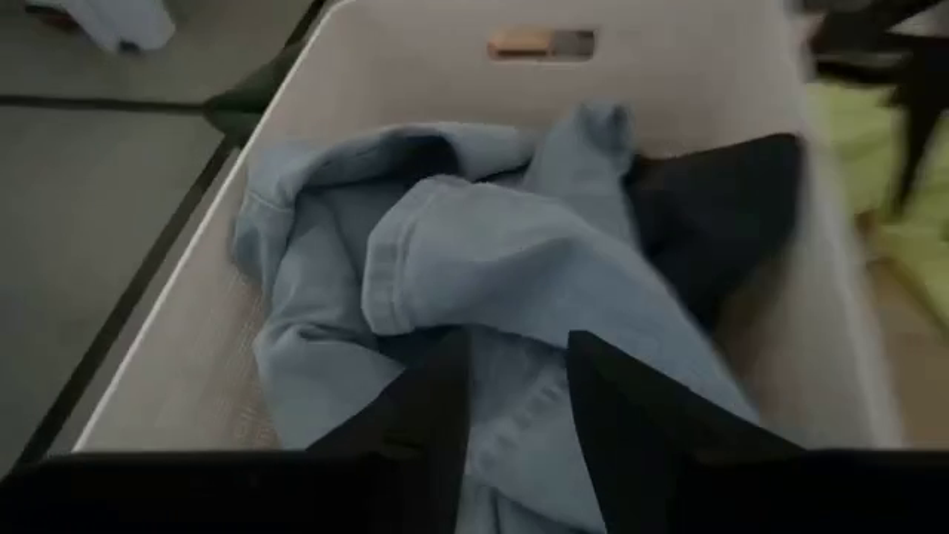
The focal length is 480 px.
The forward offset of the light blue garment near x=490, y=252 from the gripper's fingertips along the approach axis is 0.086 meters.
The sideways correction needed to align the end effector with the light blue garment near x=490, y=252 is 0.006 meters left.
